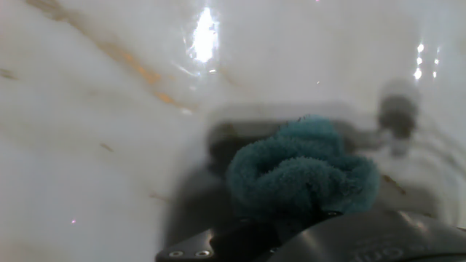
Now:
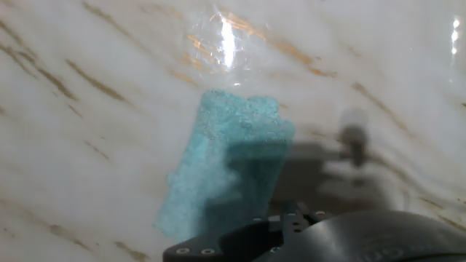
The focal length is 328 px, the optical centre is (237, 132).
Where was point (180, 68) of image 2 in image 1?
out of view
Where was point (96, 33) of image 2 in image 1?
out of view
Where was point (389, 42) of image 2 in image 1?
[285, 68]
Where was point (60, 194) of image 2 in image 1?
out of view
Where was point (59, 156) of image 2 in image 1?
out of view
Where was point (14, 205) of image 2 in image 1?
out of view
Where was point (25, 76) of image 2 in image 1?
out of view
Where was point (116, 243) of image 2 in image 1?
out of view
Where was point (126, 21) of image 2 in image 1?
out of view
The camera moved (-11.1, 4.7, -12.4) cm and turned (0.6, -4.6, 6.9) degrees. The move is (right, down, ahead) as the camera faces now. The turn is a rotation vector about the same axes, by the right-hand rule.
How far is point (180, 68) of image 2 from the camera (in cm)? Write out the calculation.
Same point in image 1: out of view, so can't triangulate
Estimated depth ≈ 33.1 cm
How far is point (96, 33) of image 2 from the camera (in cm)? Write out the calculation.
Same point in image 1: out of view, so can't triangulate
Estimated depth ≈ 32.5 cm
